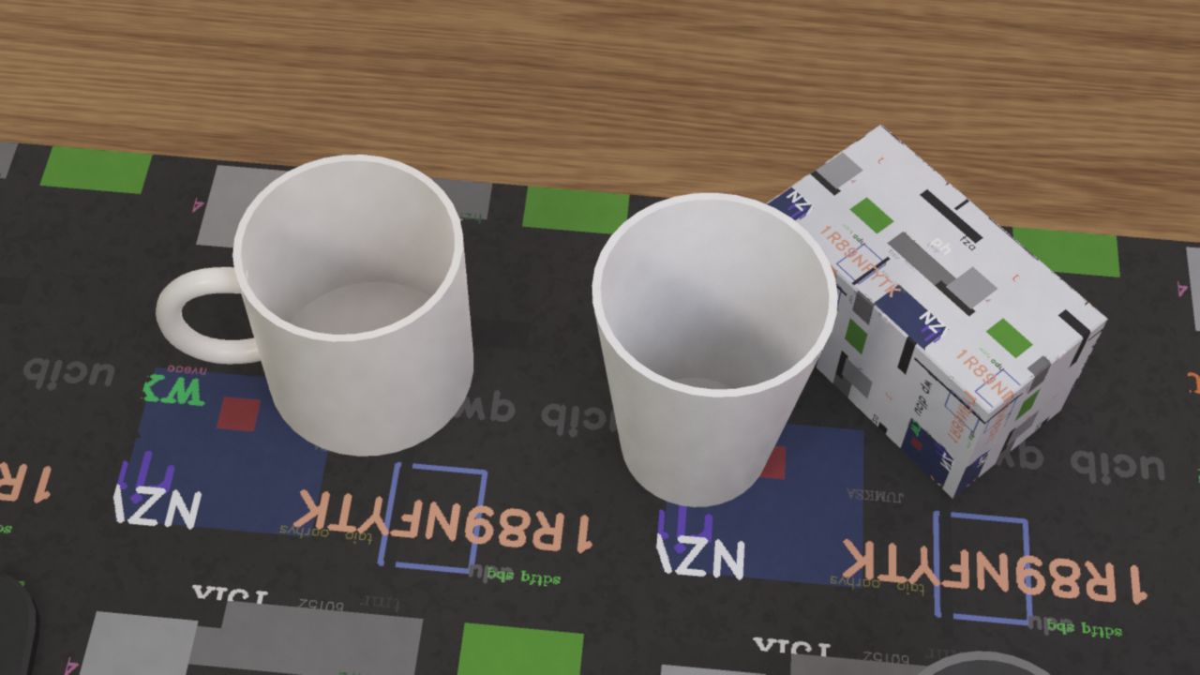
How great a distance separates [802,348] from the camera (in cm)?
64.6

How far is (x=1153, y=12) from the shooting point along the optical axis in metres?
2.041

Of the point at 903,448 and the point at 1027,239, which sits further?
the point at 1027,239

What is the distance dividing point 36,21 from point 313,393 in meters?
1.506

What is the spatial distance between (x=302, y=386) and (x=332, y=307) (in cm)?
8.1

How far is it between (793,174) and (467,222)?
1174 millimetres

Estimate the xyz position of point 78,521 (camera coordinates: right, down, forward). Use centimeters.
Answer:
(-21.2, 7.5, 68.3)

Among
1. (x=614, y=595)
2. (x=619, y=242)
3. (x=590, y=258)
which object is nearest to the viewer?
(x=619, y=242)

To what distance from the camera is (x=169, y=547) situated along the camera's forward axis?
678 millimetres

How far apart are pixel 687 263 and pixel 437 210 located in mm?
103

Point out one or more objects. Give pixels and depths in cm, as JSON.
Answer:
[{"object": "box", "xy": [937, 311], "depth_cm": 65.8}, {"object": "mug", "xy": [346, 279], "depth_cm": 73.8}]

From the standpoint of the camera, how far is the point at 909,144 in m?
1.925

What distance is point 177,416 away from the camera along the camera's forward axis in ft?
2.329

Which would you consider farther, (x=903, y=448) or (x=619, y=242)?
(x=903, y=448)

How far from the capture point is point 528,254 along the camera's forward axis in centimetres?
75.7

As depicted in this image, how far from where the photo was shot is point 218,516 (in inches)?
26.99

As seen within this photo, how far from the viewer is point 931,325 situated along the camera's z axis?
2.147ft

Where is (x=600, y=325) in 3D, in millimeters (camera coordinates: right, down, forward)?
(0, -4, 604)
